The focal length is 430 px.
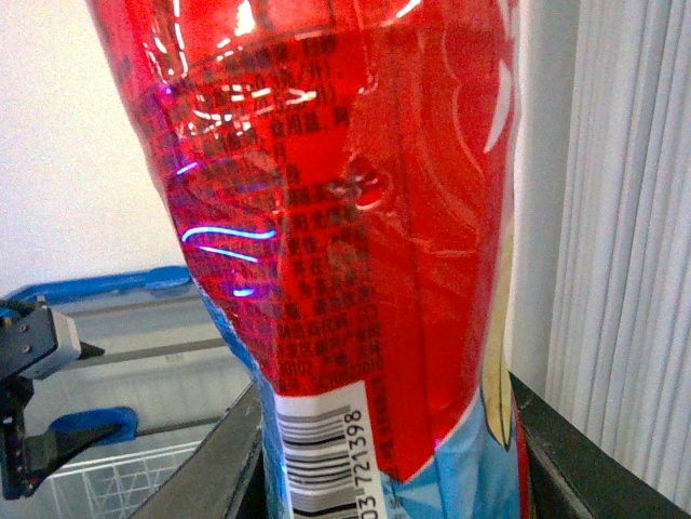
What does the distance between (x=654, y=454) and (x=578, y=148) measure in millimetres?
434

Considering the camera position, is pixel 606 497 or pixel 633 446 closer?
pixel 606 497

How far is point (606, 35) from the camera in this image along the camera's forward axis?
0.535 m

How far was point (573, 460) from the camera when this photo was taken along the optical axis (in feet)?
0.218

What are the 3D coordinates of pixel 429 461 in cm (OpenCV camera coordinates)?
(1.3, 3.0, 6.5)

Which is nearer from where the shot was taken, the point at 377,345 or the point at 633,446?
the point at 377,345

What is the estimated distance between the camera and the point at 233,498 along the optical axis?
61mm

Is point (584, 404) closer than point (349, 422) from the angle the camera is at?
No

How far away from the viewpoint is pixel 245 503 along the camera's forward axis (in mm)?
65

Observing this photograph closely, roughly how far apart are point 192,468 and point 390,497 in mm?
30

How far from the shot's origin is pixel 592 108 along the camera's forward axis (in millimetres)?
582

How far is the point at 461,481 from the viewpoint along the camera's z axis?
66mm

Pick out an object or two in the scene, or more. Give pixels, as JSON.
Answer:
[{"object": "drink", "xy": [346, 216]}]

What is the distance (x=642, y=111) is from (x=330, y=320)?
59.4 centimetres

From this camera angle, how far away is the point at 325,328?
61mm

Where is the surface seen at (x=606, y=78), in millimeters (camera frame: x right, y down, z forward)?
(334, -239, 545)

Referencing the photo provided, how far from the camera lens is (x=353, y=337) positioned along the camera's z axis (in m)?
0.062

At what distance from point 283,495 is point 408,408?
0.93 inches
